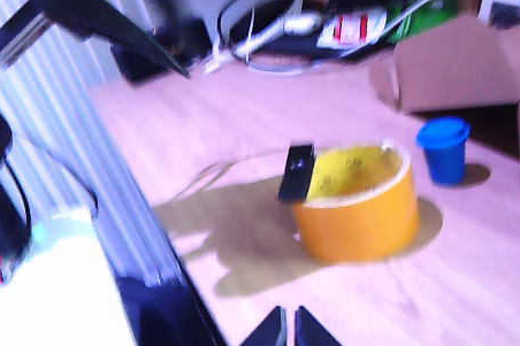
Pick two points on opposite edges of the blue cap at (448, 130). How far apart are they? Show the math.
True size ≈ 3.6 cm
Endpoints: (417, 137), (469, 127)
Apparent size = √((469 - 417)² + (137 - 127)²) = 53 px
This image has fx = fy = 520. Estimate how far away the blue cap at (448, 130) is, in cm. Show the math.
Depth = focal length · true size / apparent size = 520 · 3.6 / 53 = 35.3 cm
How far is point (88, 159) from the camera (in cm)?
110.7
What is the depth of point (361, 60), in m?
0.698
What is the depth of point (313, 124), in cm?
56.4
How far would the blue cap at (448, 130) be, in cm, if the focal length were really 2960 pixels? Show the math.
Depth = focal length · true size / apparent size = 2960 · 3.6 / 53 = 201.1 cm
